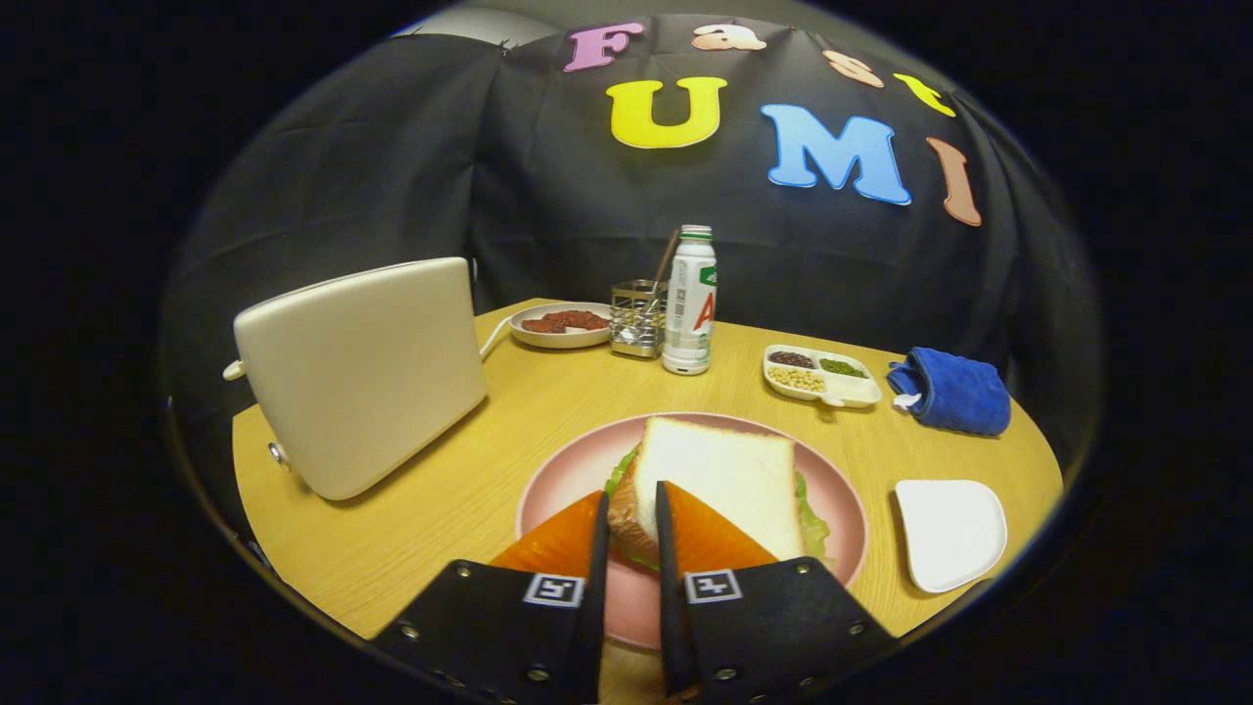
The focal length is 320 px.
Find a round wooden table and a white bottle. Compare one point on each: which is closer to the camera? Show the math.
Round wooden table: pixel (460, 490), depth ≈ 19.4 cm
White bottle: pixel (690, 304), depth ≈ 35.8 cm
Depths: 19.4 < 35.8
Closer: round wooden table
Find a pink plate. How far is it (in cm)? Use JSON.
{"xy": [558, 480], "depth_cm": 19.7}
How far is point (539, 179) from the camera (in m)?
0.66
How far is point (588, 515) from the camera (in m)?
0.11
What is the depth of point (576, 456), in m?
0.22
